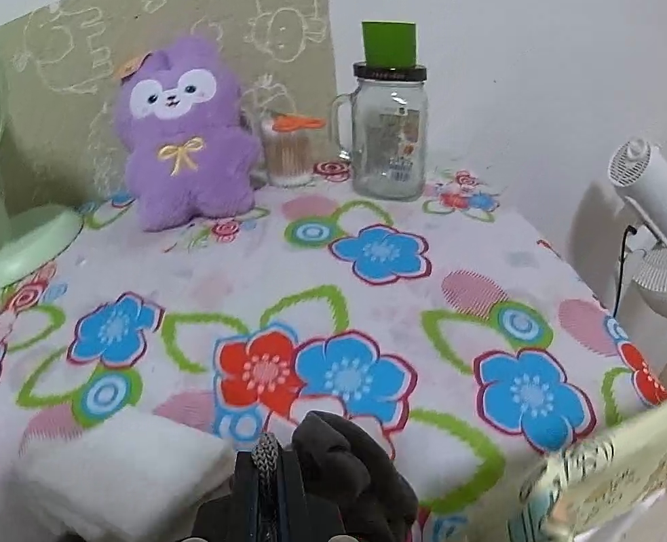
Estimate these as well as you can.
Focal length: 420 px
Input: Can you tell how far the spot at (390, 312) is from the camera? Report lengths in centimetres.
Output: 28.2 cm
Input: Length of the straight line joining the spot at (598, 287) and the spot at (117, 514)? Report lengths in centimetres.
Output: 93.8 cm
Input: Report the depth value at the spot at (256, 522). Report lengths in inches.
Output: 3.0 in
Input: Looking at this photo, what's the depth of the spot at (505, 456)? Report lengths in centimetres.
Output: 18.9 cm
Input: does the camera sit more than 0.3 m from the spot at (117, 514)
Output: no
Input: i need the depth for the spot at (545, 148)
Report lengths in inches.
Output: 23.1 in
